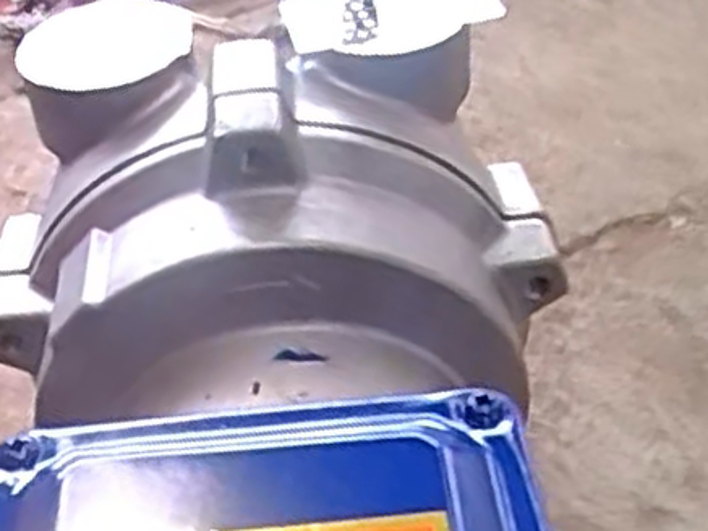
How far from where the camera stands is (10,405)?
549 millimetres

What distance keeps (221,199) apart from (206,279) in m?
0.03

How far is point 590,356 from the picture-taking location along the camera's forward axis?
0.56 meters

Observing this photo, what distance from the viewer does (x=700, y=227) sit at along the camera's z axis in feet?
2.02

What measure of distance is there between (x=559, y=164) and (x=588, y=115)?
1.69 inches

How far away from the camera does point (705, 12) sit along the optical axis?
2.467 feet

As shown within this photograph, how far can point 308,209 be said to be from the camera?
1.190 feet

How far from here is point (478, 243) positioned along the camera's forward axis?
15.65 inches

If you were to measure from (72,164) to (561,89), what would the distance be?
373 mm

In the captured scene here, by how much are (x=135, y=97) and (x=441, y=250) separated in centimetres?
13.3

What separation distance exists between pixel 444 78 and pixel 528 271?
0.08 m

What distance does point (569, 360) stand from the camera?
56.5 cm

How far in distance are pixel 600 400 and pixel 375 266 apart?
229mm

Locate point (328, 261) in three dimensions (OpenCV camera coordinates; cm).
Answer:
(-0.9, -0.2, 35.3)

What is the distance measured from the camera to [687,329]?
1.859 feet

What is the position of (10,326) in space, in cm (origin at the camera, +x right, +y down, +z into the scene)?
(-12.7, 2.2, 39.6)

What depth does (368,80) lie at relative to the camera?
407 mm

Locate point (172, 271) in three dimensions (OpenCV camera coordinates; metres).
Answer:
(-0.060, 0.002, 0.354)
